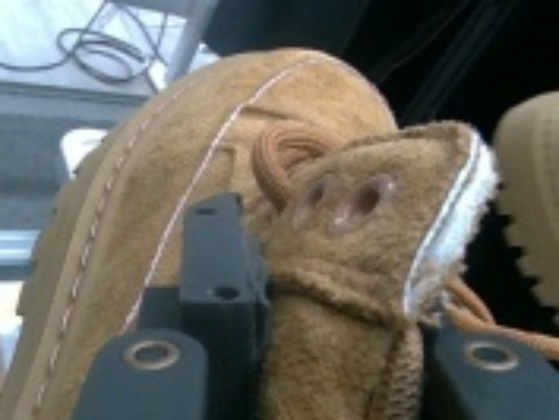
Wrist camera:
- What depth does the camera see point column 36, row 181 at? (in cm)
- Roughly 153 cm from the viewpoint.
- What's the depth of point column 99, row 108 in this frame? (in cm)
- Somewhere near 186 cm.
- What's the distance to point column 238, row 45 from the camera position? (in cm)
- The camera is 212 cm from point column 238, row 45.
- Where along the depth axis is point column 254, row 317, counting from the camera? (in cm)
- 8 cm.
